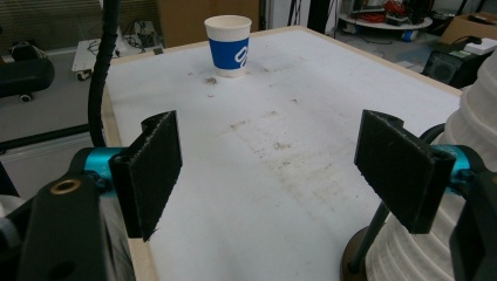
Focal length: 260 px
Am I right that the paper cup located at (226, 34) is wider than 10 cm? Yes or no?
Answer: no
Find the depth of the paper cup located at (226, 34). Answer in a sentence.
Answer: The distance between the lens and the paper cup located at (226, 34) is 16.4 in.
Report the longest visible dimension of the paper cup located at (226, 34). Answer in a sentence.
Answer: Measured end to end, the paper cup located at (226, 34) is approximately 4.3 in.
